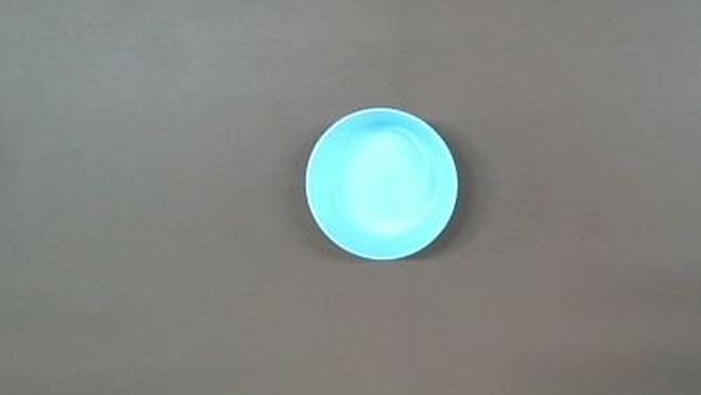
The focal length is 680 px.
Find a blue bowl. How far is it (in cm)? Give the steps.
Position in the image: (383, 178)
Opposite edges: (381, 108), (381, 258)
Span in the image = 258 - 108 = 150 px
Real span ~ 12.1 cm
Depth = focal length * real span / span in the image = 680 * 12.1 / 150 = 54.9 cm
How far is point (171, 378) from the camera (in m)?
0.597
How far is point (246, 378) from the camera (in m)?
0.597
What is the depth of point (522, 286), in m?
0.584
